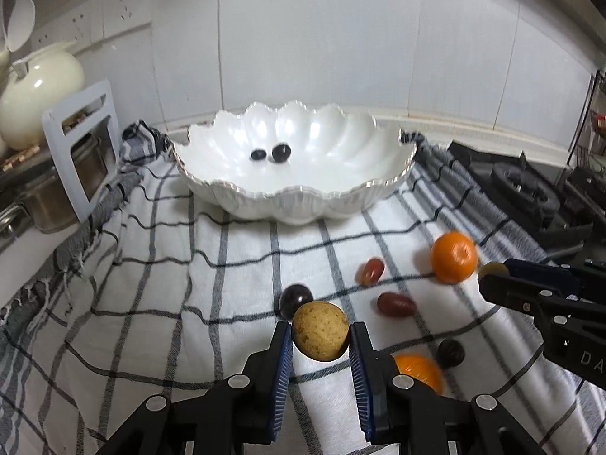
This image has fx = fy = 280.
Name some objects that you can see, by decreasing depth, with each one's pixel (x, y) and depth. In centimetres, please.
- white scalloped bowl: [292, 163], 37.1 cm
- dark round fruit: [281, 152], 35.8 cm
- red date: [371, 271], 23.2 cm
- red date: [390, 304], 21.0 cm
- dark round fruit: [295, 295], 19.9 cm
- dark round fruit: [450, 353], 18.0 cm

